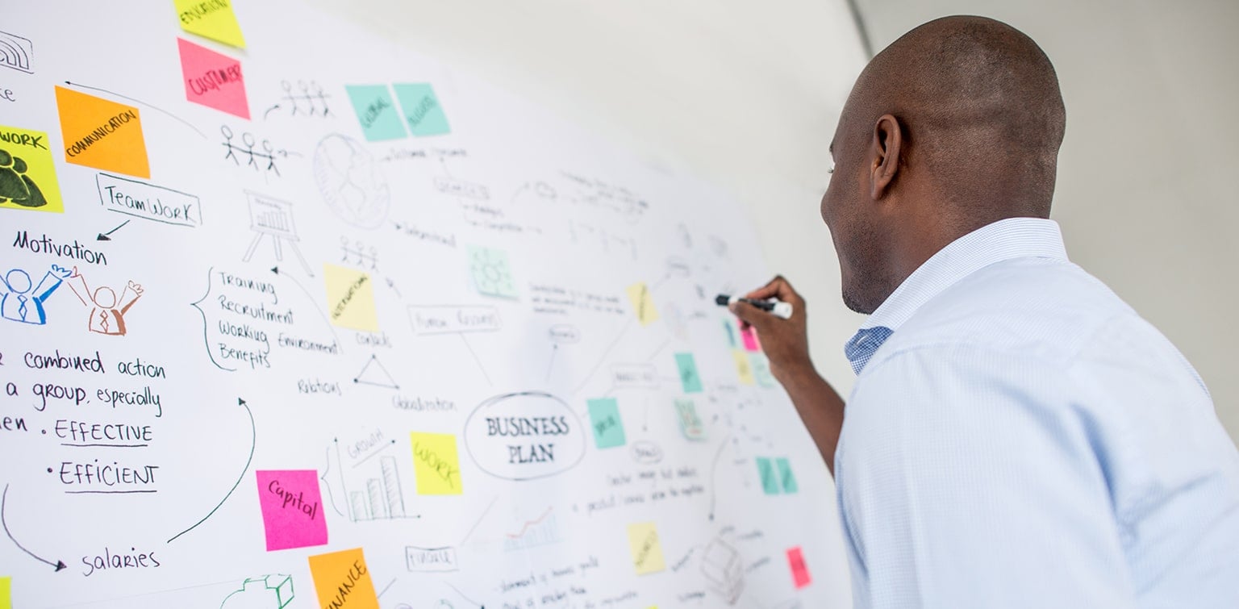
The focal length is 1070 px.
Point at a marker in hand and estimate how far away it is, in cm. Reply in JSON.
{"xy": [761, 305], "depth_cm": 153.7}
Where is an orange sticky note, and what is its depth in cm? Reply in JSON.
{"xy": [102, 134], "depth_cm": 93.7}
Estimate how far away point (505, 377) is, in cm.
122.7
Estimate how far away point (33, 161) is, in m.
0.882
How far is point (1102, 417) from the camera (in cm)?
76.8
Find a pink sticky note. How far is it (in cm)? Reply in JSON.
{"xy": [291, 507], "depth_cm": 96.8}
